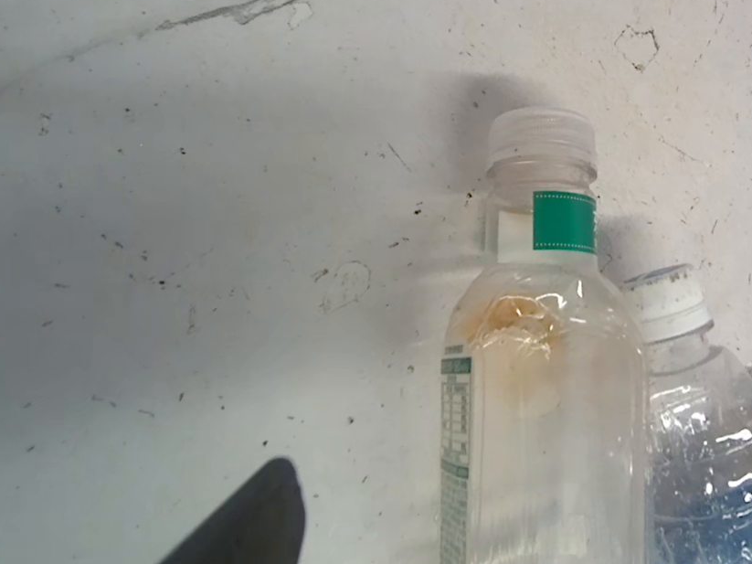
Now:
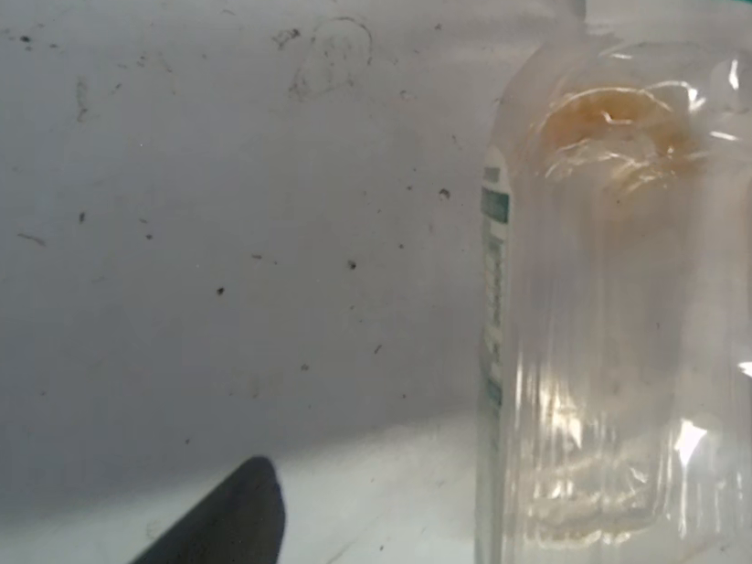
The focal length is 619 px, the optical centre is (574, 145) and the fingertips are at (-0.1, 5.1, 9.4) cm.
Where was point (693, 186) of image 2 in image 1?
[562, 349]
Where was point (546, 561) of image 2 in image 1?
out of view
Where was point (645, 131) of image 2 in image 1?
[537, 320]
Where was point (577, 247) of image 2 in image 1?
[499, 389]
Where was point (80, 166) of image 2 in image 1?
[185, 362]
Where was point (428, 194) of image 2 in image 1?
[400, 369]
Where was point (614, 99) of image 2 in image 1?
[522, 303]
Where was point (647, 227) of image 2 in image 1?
[537, 375]
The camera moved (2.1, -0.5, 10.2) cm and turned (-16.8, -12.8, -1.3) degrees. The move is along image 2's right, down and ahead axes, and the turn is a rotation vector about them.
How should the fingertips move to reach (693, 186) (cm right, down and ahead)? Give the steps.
In image 1: (562, 349)
Lens distortion: small, but non-square pixels can throw off triangulation
Depth by eye ~ 9.4 cm
Right of the camera = (x - centre x) * depth / focal length = (693 - 574) * 9.4 / 619 = 1.8 cm
Down from the camera = (y - centre y) * depth / focal length = (186 - 145) * 9.4 / 619 = 0.6 cm
Offset = (right, down, depth) - fingertips = (1.8, 0.6, 9.4) - (-0.1, 5.1, 9.4) = (1.9, -4.5, 0.0) cm
If I closed now, would that point be between the fingertips? no
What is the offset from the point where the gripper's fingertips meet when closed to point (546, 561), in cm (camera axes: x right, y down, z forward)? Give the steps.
In image 1: out of view, so can't triangulate
Depth by eye ~ 9.3 cm
Right of the camera ~ -0.4 cm
Down from the camera ~ 5.9 cm
Offset = (right, down, depth) - fingertips = (-0.4, 5.9, 9.3) - (-0.1, 5.1, 9.4) = (-0.3, 0.8, -0.1) cm
If I closed now, would that point be between the fingertips? yes
